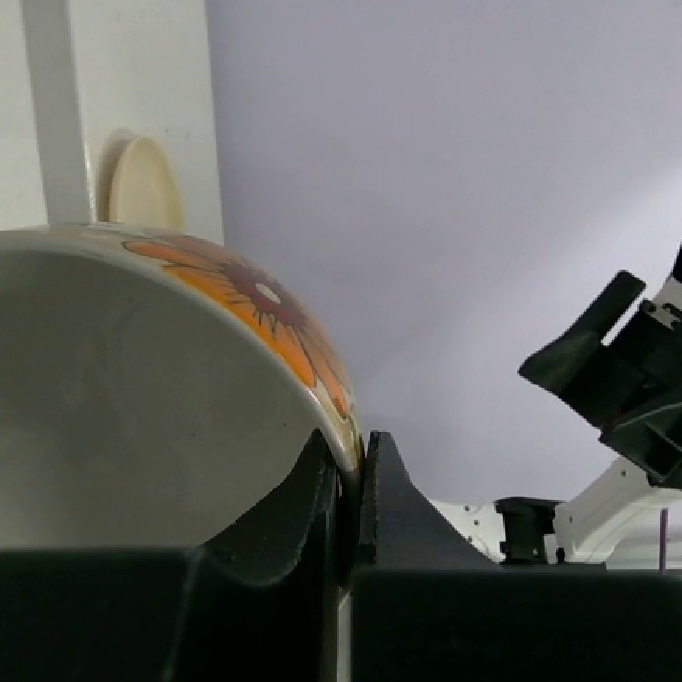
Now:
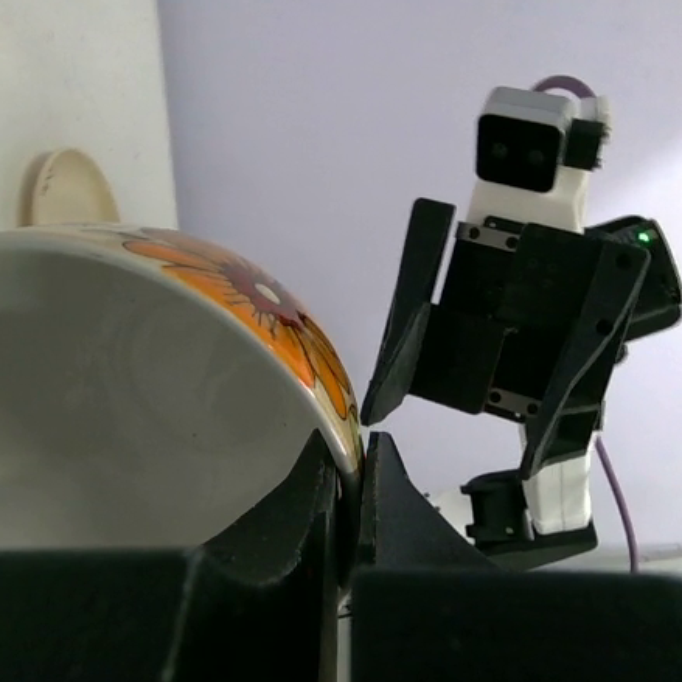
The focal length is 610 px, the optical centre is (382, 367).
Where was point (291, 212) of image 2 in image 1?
[335, 190]
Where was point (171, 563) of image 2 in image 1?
on the gripper
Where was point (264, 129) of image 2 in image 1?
[311, 104]
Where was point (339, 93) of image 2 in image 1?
[388, 69]
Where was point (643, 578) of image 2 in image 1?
on the gripper
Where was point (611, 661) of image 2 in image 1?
on the gripper
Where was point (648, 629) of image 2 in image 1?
on the gripper
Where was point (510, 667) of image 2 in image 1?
on the gripper
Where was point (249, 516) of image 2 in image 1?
on the gripper
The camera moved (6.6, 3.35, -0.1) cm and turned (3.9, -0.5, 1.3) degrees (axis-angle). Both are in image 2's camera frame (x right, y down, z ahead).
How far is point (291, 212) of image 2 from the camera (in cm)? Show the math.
Same point in image 1: (335, 190)
Lens distortion: small
Corrected for the turn = (335, 190) rotated by (-3.9, 0.5, -1.3) degrees = (338, 235)
Parallax in x = 338 - 291 = 47 px
Pixels from centre = 338 - 382 = -44 px
Depth = (focal length * move right - pixels from centre * move ahead) / parallax = (610 * 6.6 - (-44) * (-0.1)) / 47 = (4026 - 4.4) / 47 = 4021.6 / 47 = 85.6 cm
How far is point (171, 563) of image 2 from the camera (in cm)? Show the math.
Same point in image 1: it moves with the camera, so can't triangulate
Depth ≈ 3.5 cm
